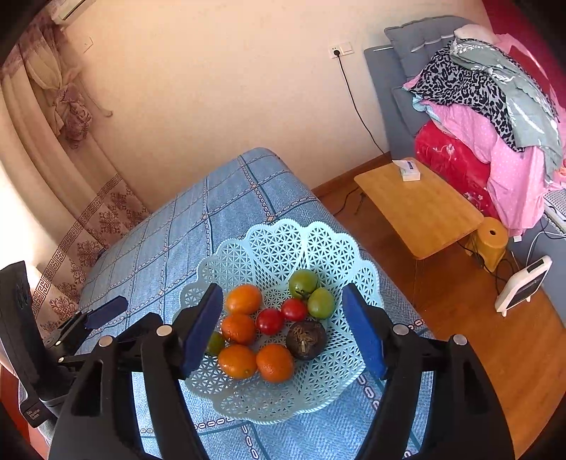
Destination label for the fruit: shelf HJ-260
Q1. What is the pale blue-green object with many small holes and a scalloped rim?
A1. A perforated basket or bowl

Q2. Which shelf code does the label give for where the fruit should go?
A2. The label says the fruit should go to shelf HJ-260.

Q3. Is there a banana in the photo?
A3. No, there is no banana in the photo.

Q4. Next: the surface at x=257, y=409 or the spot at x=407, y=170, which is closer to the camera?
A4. the surface at x=257, y=409

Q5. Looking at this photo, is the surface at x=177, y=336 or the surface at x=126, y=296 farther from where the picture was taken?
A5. the surface at x=126, y=296

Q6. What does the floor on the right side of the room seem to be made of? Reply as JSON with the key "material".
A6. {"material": "wood"}

